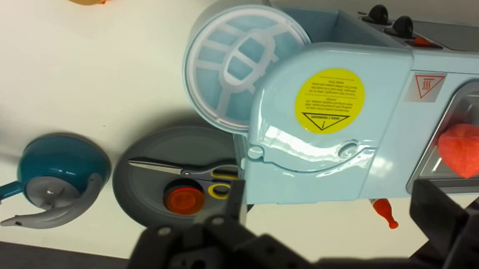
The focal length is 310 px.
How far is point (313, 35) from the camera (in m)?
0.40
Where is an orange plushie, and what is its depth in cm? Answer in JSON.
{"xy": [466, 143], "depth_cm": 30.4}
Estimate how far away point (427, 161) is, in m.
0.35
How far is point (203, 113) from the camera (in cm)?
28.3
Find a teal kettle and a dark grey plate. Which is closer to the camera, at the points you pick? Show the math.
Teal kettle: pixel (64, 169), depth ≈ 44.8 cm
Dark grey plate: pixel (197, 146), depth ≈ 51.8 cm
Depths: 44.8 < 51.8
Closer: teal kettle
